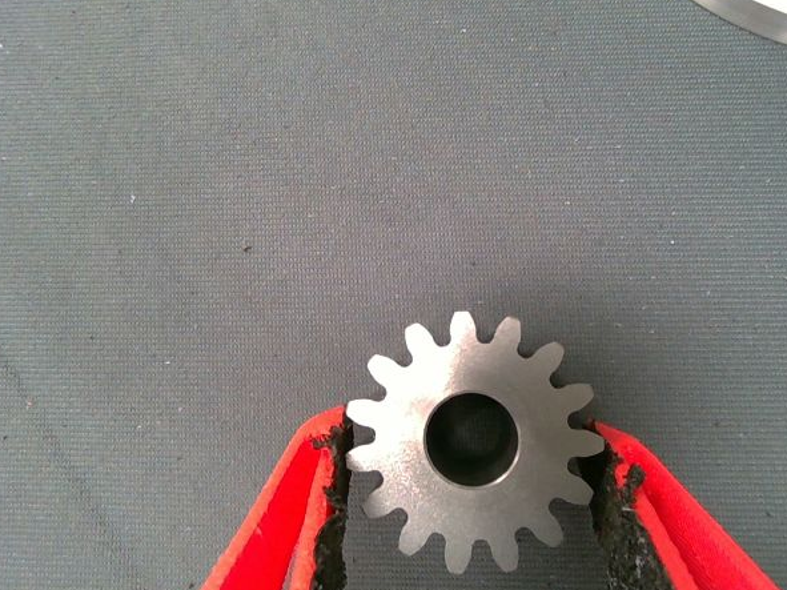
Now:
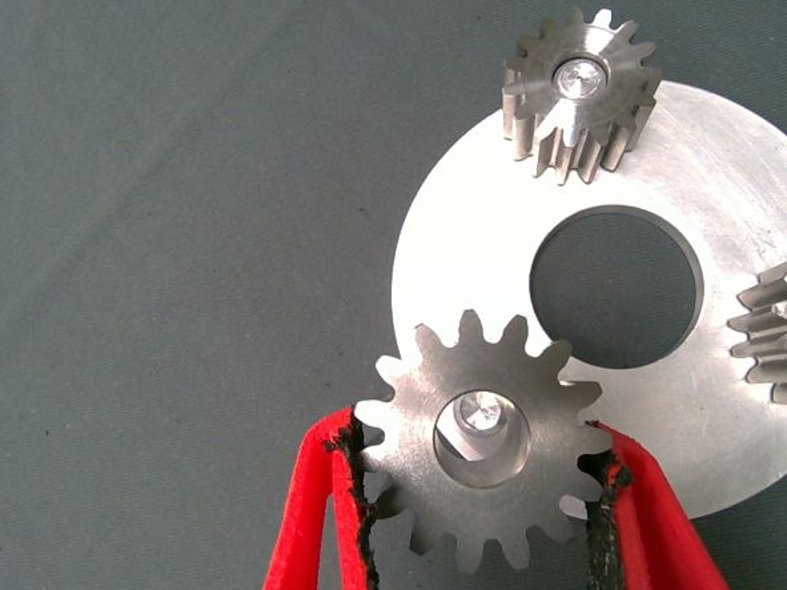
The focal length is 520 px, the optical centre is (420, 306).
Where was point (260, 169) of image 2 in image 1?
out of view
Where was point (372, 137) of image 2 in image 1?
out of view
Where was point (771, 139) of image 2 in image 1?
out of view
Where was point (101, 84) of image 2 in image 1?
out of view
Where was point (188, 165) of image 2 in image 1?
out of view
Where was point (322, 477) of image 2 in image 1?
on the gripper
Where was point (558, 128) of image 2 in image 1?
out of view
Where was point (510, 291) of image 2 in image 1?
out of view
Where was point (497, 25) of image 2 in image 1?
out of view
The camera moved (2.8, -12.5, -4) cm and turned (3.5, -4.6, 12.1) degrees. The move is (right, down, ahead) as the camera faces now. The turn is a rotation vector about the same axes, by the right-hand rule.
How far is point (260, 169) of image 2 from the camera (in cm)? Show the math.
Match in image 1: out of view, so can't triangulate
Estimated depth ≈ 18.6 cm
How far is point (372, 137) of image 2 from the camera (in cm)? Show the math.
Match in image 1: out of view, so can't triangulate
Estimated depth ≈ 18.1 cm
